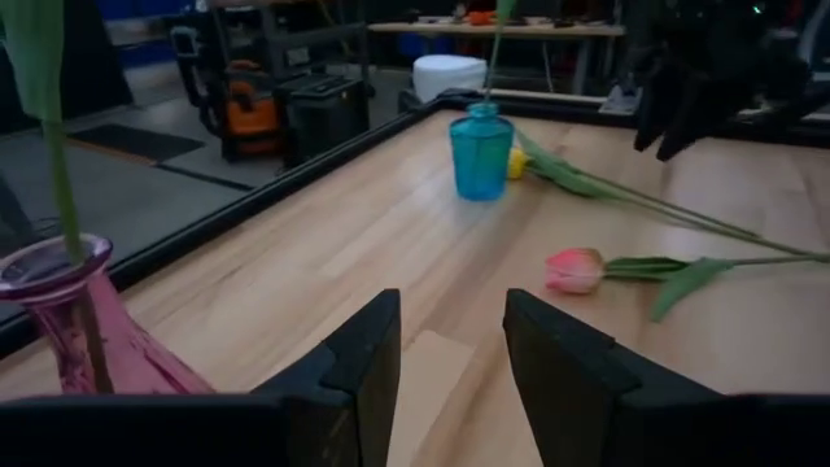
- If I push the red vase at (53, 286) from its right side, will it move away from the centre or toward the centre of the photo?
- Away from the centre
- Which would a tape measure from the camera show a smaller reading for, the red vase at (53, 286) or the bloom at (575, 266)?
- The red vase
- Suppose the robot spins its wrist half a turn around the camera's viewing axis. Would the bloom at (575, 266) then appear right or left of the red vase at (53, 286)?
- Left
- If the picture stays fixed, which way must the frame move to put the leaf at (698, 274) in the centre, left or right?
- Right
